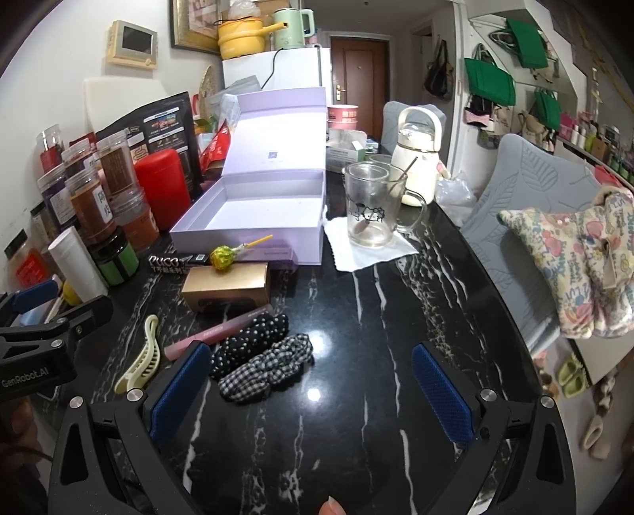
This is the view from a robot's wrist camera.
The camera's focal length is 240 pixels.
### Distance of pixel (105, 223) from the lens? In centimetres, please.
27.3

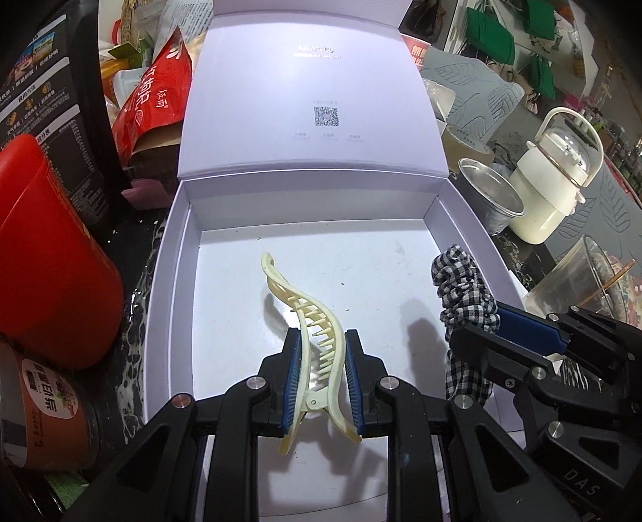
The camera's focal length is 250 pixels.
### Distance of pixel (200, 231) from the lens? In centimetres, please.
18.4

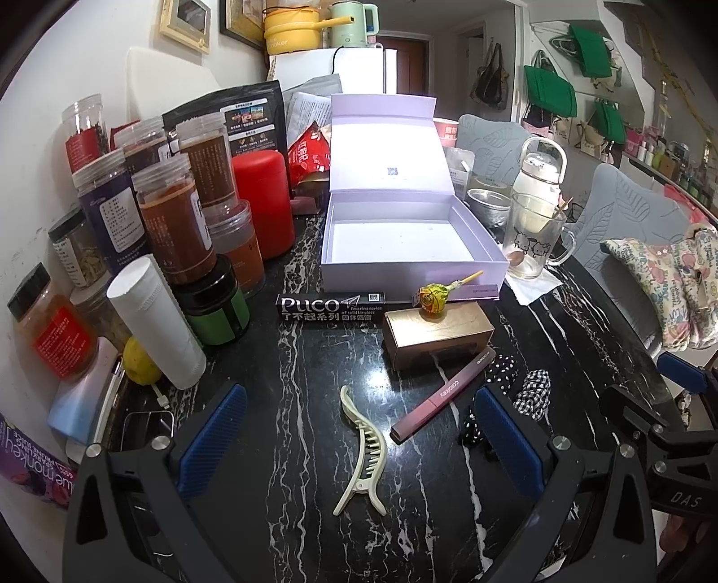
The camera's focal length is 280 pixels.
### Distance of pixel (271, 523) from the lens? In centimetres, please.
14.9

